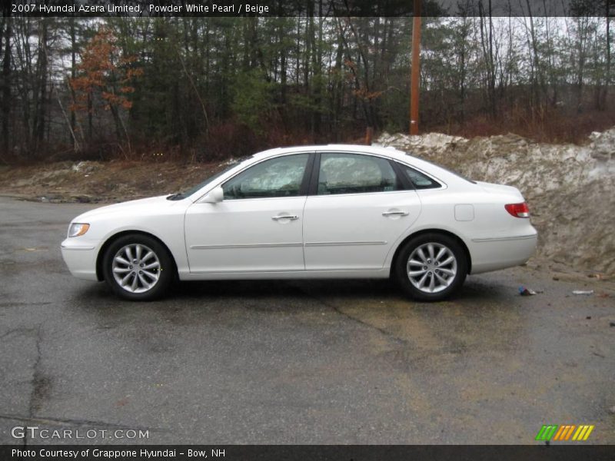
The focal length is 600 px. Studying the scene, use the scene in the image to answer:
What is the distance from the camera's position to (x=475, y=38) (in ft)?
81.4

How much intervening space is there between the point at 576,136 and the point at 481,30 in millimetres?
11691

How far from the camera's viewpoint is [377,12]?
26938 mm

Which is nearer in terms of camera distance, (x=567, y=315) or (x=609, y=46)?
(x=567, y=315)

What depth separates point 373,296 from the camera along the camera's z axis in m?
6.42

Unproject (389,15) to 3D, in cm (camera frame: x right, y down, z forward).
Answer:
(366, -960, 2695)

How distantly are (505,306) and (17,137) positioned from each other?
3681 centimetres

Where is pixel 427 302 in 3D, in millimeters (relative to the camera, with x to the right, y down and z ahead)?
(1211, 728, 6109)

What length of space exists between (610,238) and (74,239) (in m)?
7.42

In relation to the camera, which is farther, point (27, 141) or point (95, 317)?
point (27, 141)

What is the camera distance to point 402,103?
2483cm

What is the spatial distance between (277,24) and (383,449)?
87.1 feet

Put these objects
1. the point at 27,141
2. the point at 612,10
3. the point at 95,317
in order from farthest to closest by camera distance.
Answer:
the point at 27,141, the point at 612,10, the point at 95,317

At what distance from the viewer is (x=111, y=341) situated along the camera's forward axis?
5023mm

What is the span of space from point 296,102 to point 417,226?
21181mm

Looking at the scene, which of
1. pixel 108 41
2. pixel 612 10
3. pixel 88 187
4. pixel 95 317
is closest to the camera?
pixel 95 317

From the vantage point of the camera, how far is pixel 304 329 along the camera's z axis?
17.5 feet

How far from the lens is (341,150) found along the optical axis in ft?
20.7

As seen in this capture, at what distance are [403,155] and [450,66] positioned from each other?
20172mm

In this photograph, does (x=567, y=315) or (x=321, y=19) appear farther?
(x=321, y=19)

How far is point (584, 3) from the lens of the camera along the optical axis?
20906 mm

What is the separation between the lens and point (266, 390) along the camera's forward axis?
407 cm

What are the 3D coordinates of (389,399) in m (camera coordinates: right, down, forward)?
(0.53, 1.10, 3.92)
